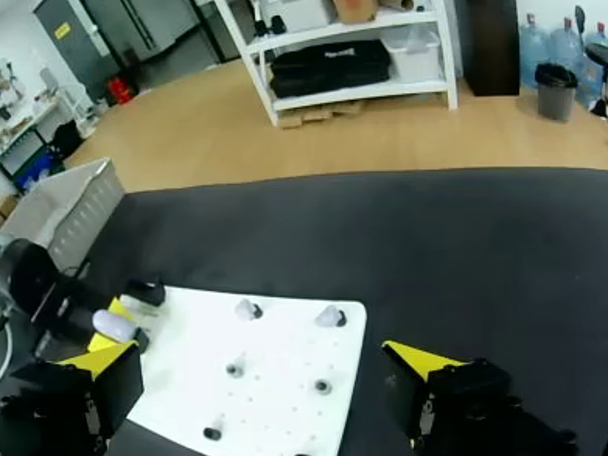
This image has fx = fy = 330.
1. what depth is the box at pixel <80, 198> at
About 0.46m from the camera.
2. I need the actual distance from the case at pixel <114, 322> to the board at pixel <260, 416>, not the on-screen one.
About 0.17m apart.
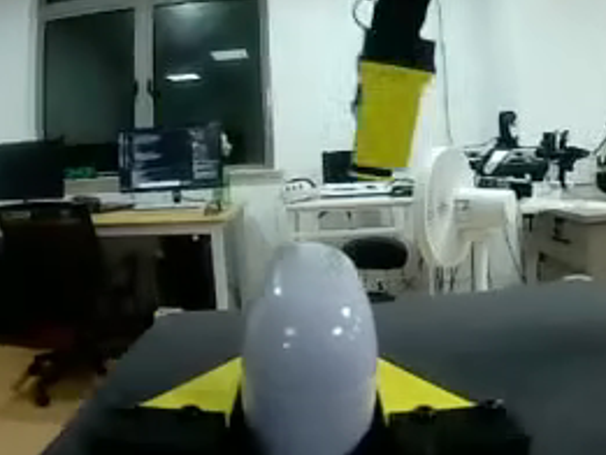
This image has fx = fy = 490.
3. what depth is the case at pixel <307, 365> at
About 0.08m from the camera.
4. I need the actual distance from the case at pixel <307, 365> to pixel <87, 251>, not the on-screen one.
About 1.85m apart.
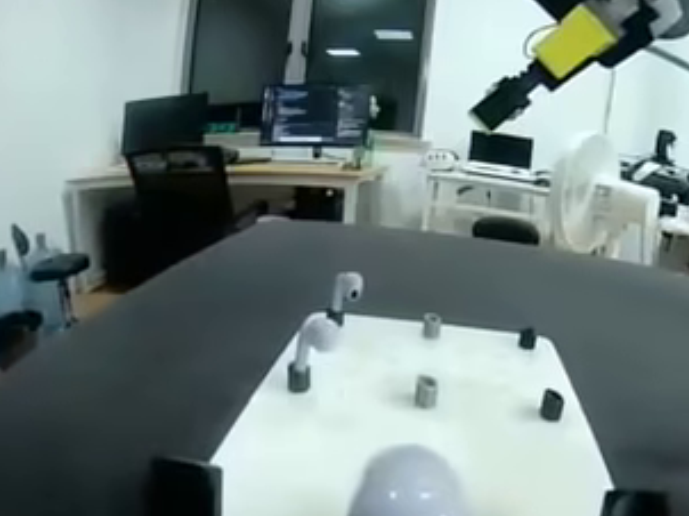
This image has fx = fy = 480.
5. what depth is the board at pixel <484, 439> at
About 0.18m from the camera.
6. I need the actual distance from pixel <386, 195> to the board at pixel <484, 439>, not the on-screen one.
About 2.50m apart.
